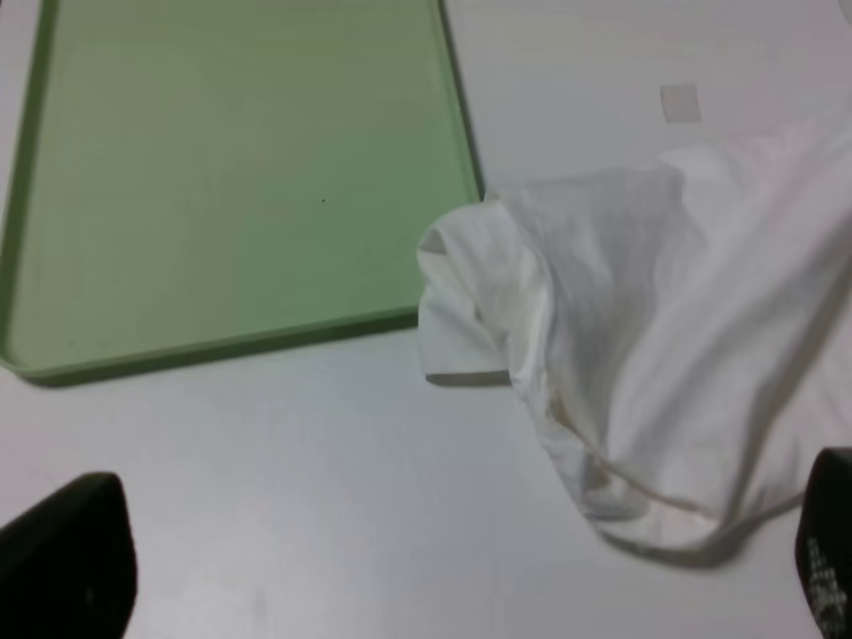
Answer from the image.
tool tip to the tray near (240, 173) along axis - 25 cm
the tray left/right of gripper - left
